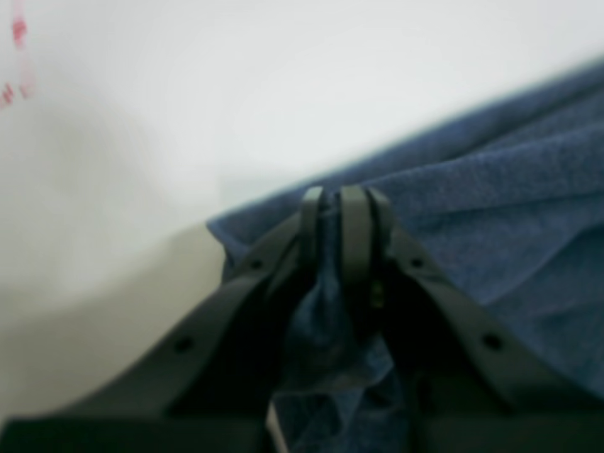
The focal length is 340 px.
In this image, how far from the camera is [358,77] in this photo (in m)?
0.147

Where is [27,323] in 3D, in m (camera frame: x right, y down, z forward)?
(-0.147, 0.053, 0.201)

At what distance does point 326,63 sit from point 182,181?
8.8 centimetres

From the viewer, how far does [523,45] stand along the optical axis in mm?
126

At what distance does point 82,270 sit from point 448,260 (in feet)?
0.591

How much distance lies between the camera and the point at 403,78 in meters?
0.141

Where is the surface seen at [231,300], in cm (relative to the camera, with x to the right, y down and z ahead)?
(-1.5, 1.6, 7.5)

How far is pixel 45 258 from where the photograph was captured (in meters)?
0.198

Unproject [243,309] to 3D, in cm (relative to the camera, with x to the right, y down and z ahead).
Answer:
(-1.2, 1.8, 7.4)

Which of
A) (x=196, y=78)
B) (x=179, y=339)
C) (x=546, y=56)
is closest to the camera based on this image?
(x=179, y=339)

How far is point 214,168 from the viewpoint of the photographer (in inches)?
6.60

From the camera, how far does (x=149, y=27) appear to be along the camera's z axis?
0.592 feet

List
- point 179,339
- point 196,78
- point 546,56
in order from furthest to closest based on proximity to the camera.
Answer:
point 196,78 > point 546,56 > point 179,339

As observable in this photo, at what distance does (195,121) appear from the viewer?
0.172 meters

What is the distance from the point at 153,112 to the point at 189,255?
0.073 m

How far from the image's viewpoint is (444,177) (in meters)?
0.120

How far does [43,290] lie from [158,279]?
0.071 m

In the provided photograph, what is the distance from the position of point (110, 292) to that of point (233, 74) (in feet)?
0.408

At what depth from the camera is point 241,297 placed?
2.99 inches

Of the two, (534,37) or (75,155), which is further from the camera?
(75,155)

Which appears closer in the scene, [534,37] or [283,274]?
[283,274]

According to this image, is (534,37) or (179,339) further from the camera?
(534,37)

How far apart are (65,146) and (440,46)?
19.3cm
